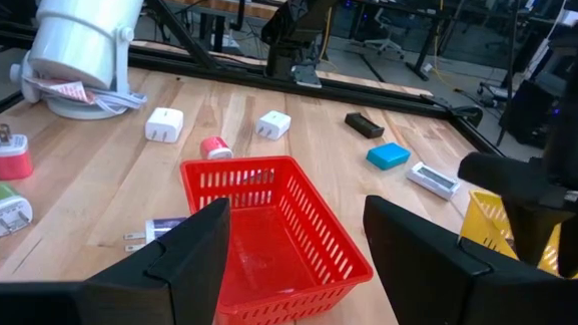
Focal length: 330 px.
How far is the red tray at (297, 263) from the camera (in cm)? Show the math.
True size ≈ 14.9 cm
Edge pixels: (260, 157), (300, 317)
Size in the image = √((300 − 260)² + (317 − 157)²) = 165 px
Distance from the camera = focal length × true size ÷ size in the image = 330 × 14.9 ÷ 165 = 29.8 cm
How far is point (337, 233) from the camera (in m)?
0.259
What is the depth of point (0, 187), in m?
0.269
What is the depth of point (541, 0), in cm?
336.2
